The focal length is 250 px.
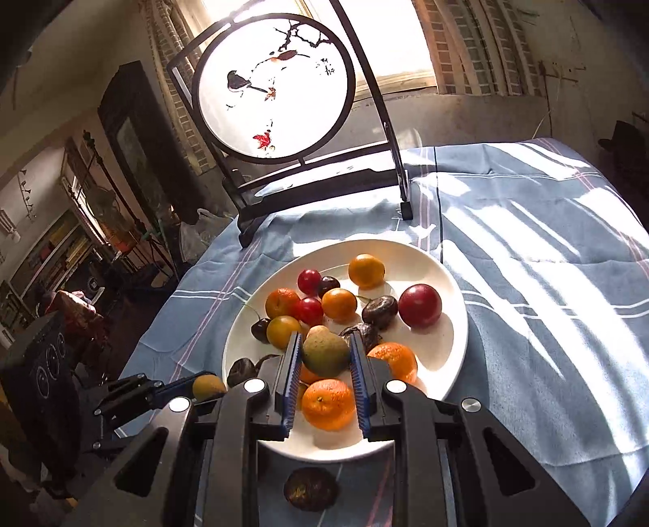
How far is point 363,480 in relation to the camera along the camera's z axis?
14.9cm

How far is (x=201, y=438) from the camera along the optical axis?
0.208 feet

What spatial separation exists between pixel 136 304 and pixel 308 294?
3069 mm

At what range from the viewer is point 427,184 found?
424 mm

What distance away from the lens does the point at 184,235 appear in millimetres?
1158

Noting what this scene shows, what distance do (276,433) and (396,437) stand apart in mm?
38

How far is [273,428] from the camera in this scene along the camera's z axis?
0.216 ft

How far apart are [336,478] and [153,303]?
2668 millimetres

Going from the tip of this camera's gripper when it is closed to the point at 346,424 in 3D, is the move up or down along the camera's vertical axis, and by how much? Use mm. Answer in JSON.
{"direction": "down", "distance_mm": 85}

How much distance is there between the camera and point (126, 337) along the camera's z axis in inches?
76.19

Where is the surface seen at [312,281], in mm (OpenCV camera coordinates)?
(-16, 7, 301)

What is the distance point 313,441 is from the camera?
177mm

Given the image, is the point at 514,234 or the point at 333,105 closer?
the point at 514,234

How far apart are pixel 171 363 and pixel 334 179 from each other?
1.422 feet

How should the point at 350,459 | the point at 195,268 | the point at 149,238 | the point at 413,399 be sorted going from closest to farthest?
the point at 413,399
the point at 350,459
the point at 195,268
the point at 149,238

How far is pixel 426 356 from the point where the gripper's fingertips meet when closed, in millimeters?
119

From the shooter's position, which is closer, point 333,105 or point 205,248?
point 333,105

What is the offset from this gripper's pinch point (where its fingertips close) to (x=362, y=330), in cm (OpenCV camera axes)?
(3.2, 1.3, 9.2)

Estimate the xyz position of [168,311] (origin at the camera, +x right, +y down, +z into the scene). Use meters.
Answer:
(-0.322, 0.072, 0.433)

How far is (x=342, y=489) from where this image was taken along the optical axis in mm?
147

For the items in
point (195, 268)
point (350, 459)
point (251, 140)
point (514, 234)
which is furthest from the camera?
point (195, 268)

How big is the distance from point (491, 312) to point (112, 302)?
4.051 m

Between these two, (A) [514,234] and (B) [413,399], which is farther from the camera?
(A) [514,234]

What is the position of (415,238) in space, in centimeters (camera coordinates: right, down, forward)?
(12.6, -5.3, 33.4)

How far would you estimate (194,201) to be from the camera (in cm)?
143.6

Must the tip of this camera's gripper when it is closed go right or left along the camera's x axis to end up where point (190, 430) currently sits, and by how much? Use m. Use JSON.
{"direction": "left", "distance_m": 0.044}

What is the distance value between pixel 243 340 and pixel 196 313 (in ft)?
0.575
